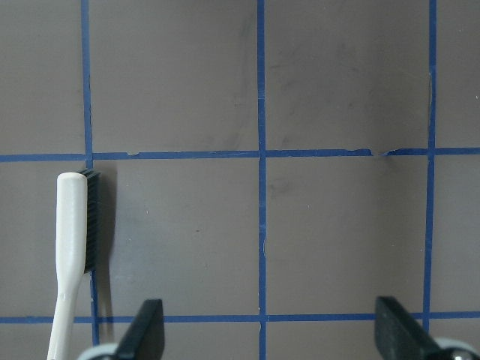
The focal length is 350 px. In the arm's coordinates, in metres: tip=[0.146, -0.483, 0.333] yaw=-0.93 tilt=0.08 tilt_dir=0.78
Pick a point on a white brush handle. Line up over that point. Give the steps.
White brush handle: pixel (70, 243)
Spot straight below the gripper: (254, 218)
Error right in the image ≈ -0.235 m
Error up in the image ≈ -0.023 m
Image right, in the arm's axes = (cos(yaw), sin(yaw)) = (cos(-0.93), sin(-0.93)) = (0.598, -0.802)
Image up, in the arm's axes = (-sin(yaw), cos(yaw)) = (0.802, 0.598)
Move = error right × image right + error up × image up = -0.235 × (0.598, -0.802) + (-0.023) × (0.802, 0.598) = (-0.159, 0.175) m
Target = tip + move = (0.146, -0.483) + (-0.159, 0.175) = (-0.013, -0.308) m
Distance to move = √((-0.159)² + 0.175²) = 0.236 m
Already lined up (within 0.02 m)? 0.236 ≥ 0.02, so no
